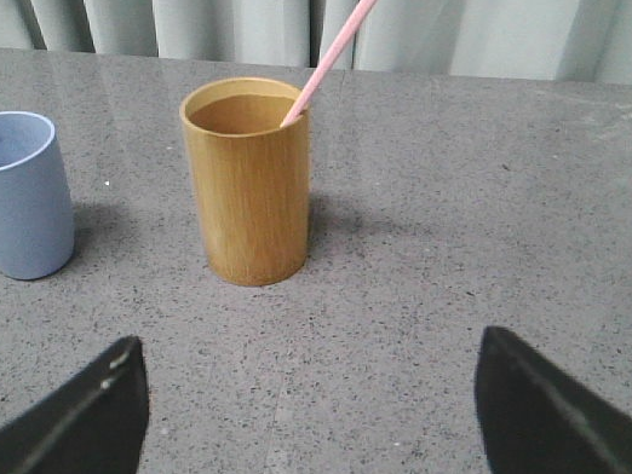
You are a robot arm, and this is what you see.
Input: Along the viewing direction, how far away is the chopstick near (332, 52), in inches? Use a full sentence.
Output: The distance from the camera to the chopstick near (332, 52) is 13.1 inches.
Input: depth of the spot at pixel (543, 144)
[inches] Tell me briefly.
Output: The spot at pixel (543, 144) sits 23.2 inches from the camera.
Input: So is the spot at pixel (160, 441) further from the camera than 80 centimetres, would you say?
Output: no
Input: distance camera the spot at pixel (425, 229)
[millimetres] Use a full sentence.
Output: Seen from the camera, the spot at pixel (425, 229) lies at a depth of 489 millimetres.
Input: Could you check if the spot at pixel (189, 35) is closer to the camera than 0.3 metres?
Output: no
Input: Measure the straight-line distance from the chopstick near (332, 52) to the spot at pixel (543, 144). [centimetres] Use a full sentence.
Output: The direct distance between the chopstick near (332, 52) and the spot at pixel (543, 144) works out to 33.3 centimetres.
